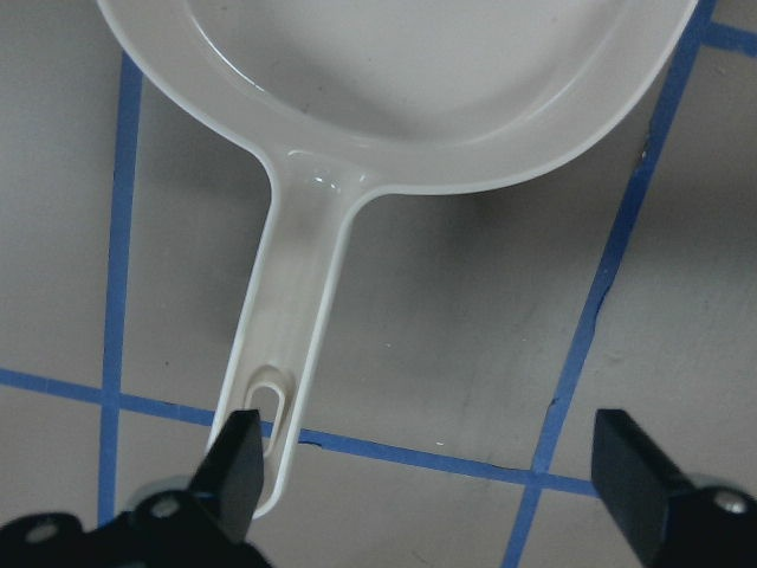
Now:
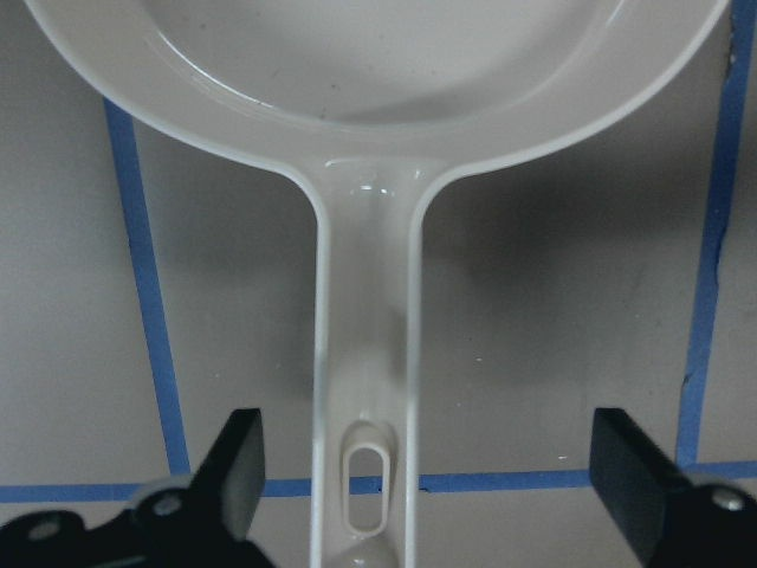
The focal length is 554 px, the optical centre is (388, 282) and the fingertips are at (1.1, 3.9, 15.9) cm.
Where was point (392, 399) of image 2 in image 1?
[298, 355]
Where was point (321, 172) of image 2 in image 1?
[284, 158]
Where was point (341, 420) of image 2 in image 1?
[253, 360]
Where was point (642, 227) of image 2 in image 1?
[544, 269]
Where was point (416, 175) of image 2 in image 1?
[360, 181]
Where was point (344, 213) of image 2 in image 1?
[296, 196]
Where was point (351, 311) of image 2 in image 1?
[284, 277]
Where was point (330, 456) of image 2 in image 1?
[238, 387]
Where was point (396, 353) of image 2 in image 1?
[310, 320]
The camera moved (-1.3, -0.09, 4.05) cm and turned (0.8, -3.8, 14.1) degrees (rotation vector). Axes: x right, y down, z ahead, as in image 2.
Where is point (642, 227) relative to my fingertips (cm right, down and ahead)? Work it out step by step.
In image 1: (544, 269)
Lens distortion: small
Without the rotation = (544, 269) rotated by (-0.8, 3.8, -14.1) degrees = (577, 234)
Disparity in x = 577 − 642 = -65 px
Pixels from centre = 577 − 388 = 189 px
Depth = (focal length × move right − pixels from centre × move ahead) ÷ disparity = (554 × (-1.3) − 189 × 4.05) ÷ (-65) = (-720.2 − 765.45) ÷ (-65) = -1485.65 ÷ (-65) = 22.9 cm
Right of the camera = (x − centre x) × depth ÷ focal length = (642 − 388) × 22.9 ÷ 554 = 10.5 cm
Down from the camera = (y − centre y) × depth ÷ focal length = (227 − 282) × 22.9 ÷ 554 = -2.3 cm
From the fingertips = (right, down, depth) − fingertips = (10.5, -2.3, 22.9) − (1.1, 3.9, 15.9) = (9.4, -6.2, 7.0) cm
Between the fingers? no
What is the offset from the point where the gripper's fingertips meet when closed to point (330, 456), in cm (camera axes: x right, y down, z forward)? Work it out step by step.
In image 1: (238, 387)
Lens distortion: small
Without the rotation = (238, 387) rotated by (-0.8, 3.8, -14.1) degrees = (307, 422)
Disparity in y = 422 − 456 = -34 px
Pixels from centre = 422 − 282 = 140 px
Depth = (focal length × move down − pixels from centre × move ahead) ÷ disparity = (554 × (-0.09) − 140 × 4.05) ÷ (-34) = (-49.86 − 567) ÷ (-34) = -616.86 ÷ (-34) = 18.1 cm
Right of the camera = (x − centre x) × depth ÷ focal length = (330 − 388) × 18.1 ÷ 554 = -1.9 cm
Down from the camera = (y − centre y) × depth ÷ focal length = (456 − 282) × 18.1 ÷ 554 = 5.7 cm
From the fingertips = (right, down, depth) − fingertips = (-1.9, 5.7, 18.1) − (1.1, 3.9, 15.9) = (-3.0, 1.8, 2.2) cm
Between the fingers? no
